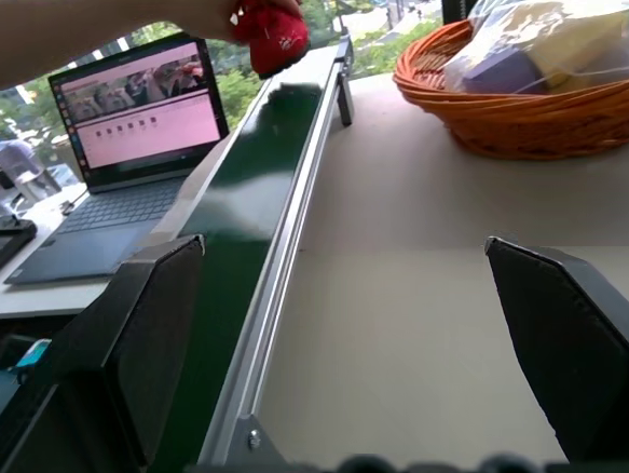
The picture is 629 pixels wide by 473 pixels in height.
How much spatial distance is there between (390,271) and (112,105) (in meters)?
0.593

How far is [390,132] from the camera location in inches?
18.94

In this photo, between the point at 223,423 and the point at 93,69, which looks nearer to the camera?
the point at 223,423

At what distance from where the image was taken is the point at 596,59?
30.2cm

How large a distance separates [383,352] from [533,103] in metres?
0.205

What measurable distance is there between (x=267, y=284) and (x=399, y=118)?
33.9cm

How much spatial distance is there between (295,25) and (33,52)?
25.0cm

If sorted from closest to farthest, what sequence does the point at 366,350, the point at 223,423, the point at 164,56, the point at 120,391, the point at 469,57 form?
the point at 120,391 → the point at 223,423 → the point at 366,350 → the point at 469,57 → the point at 164,56

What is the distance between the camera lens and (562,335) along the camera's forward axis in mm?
76

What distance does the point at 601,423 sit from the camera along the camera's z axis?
2.63 inches

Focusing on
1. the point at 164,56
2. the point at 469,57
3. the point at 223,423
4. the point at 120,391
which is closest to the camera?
the point at 120,391

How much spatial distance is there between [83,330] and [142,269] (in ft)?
0.051

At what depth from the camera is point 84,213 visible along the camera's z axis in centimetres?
74.8

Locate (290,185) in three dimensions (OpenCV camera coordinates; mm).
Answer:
(-17, -37, 306)

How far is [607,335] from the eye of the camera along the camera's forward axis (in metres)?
0.065

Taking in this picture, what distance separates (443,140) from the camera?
429mm

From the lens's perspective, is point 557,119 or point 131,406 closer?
point 131,406

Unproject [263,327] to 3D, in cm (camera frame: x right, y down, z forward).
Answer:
(-2.5, 4.4, 20.7)

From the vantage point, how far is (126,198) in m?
0.741

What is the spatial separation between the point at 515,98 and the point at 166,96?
21.18 inches

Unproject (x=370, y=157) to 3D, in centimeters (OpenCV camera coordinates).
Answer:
(5.9, -8.4, 45.2)

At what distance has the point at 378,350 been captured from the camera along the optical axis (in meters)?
0.265

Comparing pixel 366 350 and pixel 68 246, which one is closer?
pixel 366 350
